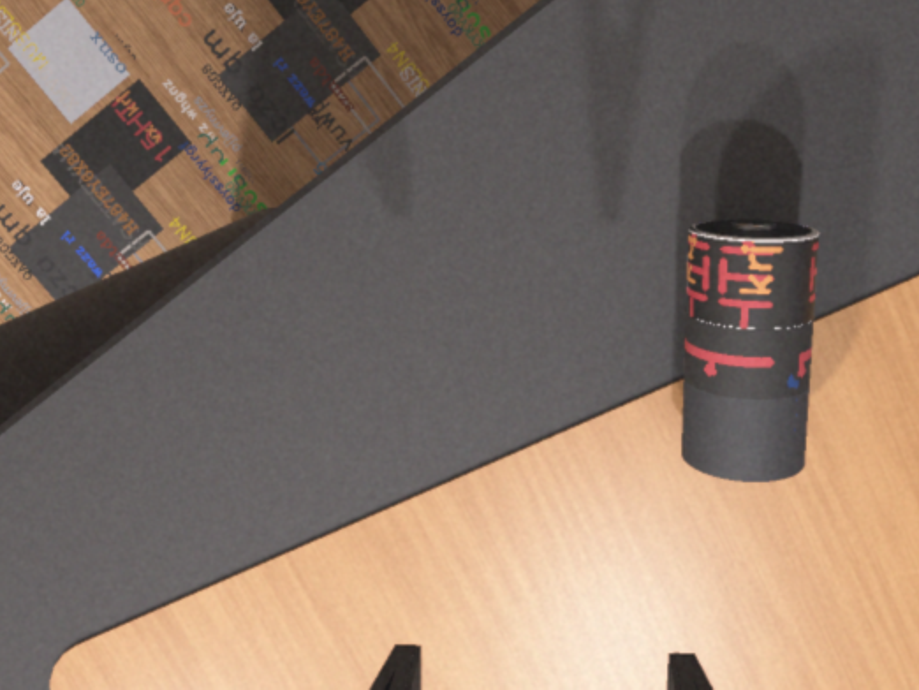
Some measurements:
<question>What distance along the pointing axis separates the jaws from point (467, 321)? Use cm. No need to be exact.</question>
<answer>8 cm.</answer>
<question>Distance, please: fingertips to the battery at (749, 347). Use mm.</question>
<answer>77 mm.</answer>
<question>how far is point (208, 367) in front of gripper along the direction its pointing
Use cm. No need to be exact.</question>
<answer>8 cm.</answer>
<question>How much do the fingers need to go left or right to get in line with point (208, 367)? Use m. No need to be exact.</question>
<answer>Left 0.08 m.</answer>
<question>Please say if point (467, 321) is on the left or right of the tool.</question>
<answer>Left.</answer>
